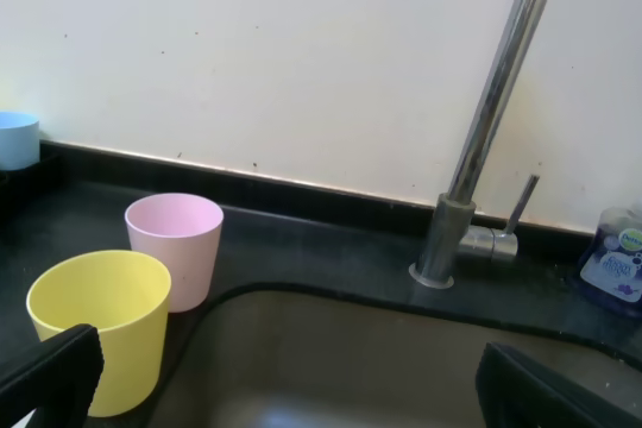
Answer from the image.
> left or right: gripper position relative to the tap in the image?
left
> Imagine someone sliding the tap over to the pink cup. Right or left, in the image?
left
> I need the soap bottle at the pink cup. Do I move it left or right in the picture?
left
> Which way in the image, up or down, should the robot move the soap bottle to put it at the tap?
up
